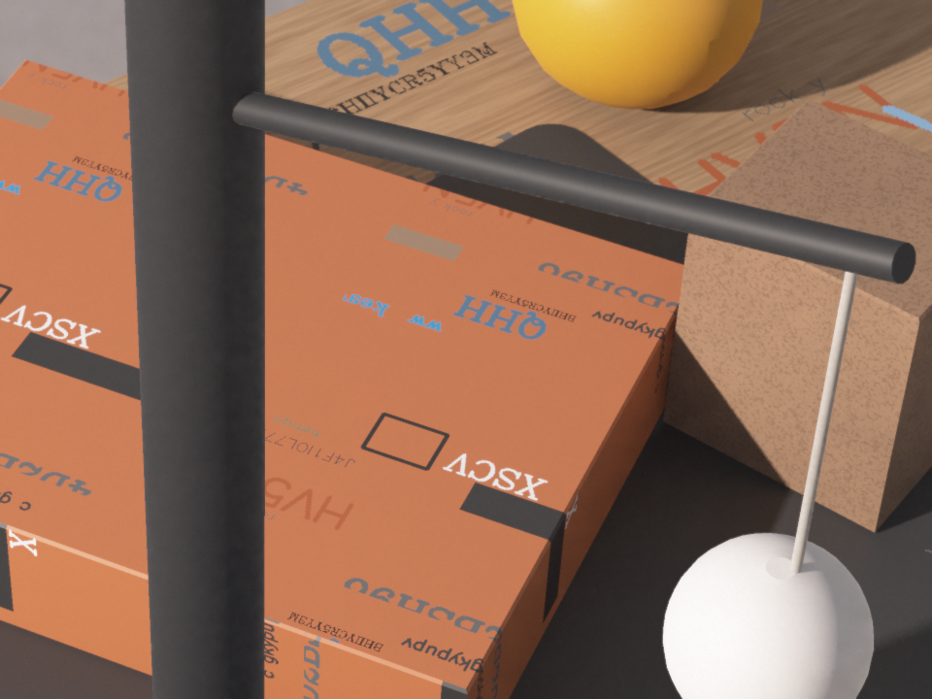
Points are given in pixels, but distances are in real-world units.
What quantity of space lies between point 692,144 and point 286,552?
0.250 meters

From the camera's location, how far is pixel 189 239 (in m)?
0.526

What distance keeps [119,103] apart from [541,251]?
13.8 cm

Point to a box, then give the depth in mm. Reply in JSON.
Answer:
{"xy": [787, 318], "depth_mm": 782}

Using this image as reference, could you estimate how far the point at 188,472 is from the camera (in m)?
0.568

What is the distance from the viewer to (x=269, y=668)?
738mm

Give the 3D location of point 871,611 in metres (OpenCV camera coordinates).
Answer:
(0.109, 0.071, 0.789)

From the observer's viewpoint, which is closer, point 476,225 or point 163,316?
point 163,316

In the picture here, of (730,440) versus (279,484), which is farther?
(730,440)

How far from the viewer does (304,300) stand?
0.810m

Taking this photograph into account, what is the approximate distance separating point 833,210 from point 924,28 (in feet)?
0.705

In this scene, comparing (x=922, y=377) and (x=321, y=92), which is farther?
(x=321, y=92)

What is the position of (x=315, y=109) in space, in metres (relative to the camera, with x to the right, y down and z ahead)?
(-0.026, -0.041, 0.497)

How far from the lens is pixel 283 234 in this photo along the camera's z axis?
82.9 cm

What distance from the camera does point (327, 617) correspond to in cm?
72.7

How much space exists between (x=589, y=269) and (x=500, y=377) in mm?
52

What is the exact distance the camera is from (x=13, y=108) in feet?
2.835

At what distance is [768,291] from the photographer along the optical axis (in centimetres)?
78.1
